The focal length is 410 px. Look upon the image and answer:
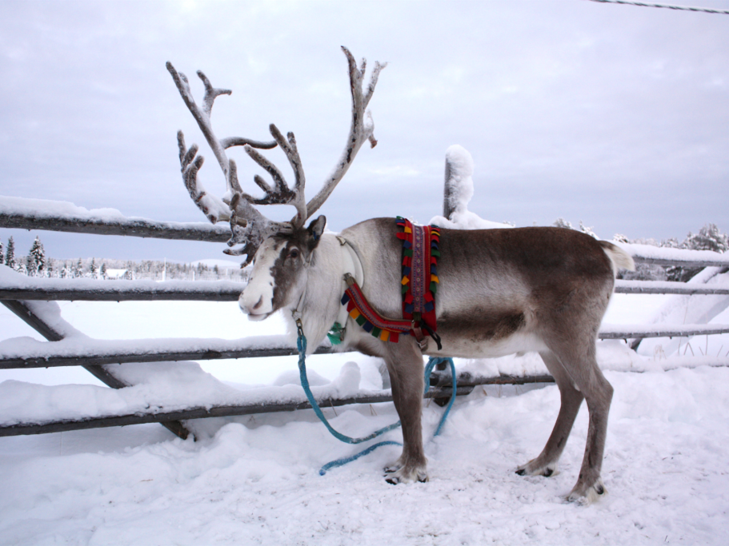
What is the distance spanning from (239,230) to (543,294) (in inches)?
75.5

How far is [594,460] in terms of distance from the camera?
7.88 ft

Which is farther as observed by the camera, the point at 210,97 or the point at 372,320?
the point at 210,97

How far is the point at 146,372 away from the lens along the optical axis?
298cm

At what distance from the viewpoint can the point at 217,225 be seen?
9.95ft

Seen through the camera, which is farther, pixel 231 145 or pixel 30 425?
pixel 231 145

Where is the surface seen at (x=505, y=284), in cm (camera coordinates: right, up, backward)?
(89, -8, -260)

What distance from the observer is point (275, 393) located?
3.07m

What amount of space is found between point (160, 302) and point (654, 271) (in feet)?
91.3

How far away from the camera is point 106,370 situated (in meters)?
2.86

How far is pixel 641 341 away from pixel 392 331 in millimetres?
5077

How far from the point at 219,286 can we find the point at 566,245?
8.01 ft

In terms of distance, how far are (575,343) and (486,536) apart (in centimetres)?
122

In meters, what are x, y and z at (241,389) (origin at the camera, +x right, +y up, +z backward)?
(-0.93, -0.88, -3.08)

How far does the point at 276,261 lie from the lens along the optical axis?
239cm

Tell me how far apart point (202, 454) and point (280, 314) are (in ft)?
3.52

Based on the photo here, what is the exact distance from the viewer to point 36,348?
2.58 meters

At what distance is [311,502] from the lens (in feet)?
7.47

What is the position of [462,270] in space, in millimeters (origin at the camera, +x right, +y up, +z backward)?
(639, 16, -2660)

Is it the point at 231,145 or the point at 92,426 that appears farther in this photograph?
the point at 231,145

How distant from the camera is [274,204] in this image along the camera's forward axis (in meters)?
2.57
